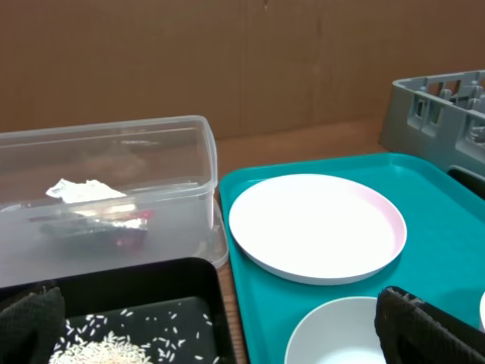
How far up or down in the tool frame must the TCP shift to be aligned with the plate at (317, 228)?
Down by 5.4 inches
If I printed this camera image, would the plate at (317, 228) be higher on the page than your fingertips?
Yes
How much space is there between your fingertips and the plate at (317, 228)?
About 11.7 inches
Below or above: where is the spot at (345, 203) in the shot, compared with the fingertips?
Above
